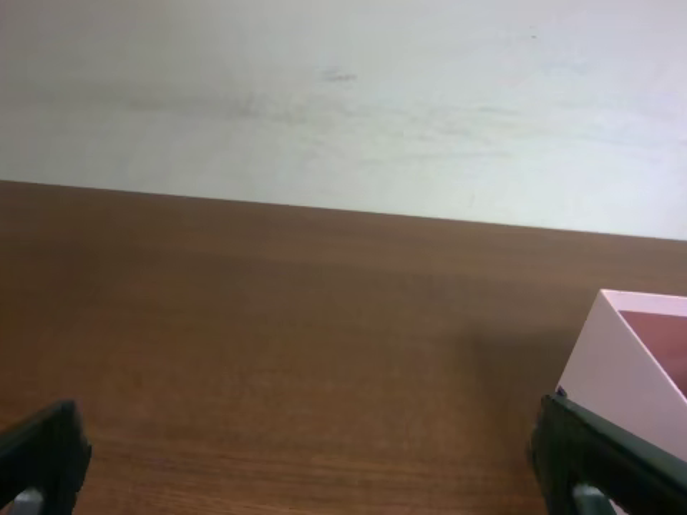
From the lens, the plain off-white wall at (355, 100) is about 56.6 centimeters away.
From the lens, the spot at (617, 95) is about 54.9 centimeters away.
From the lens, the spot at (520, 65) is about 53.9 centimeters away.
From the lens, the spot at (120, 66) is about 56.0 centimeters away.
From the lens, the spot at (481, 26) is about 52.2 centimeters away.
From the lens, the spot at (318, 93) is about 56.5 centimeters away.
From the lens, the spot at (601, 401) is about 30.1 centimeters away.
